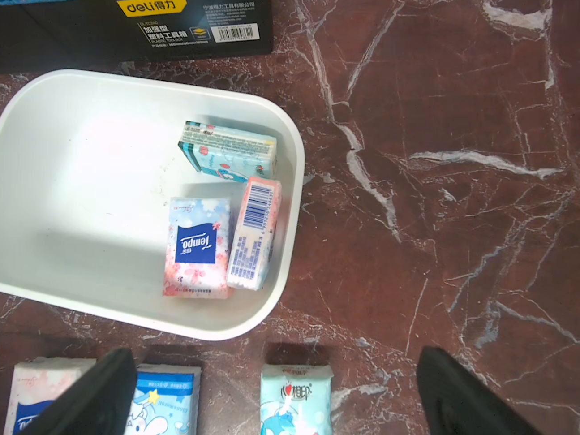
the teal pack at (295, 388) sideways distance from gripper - right: 14 mm
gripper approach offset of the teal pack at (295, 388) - 72 mm
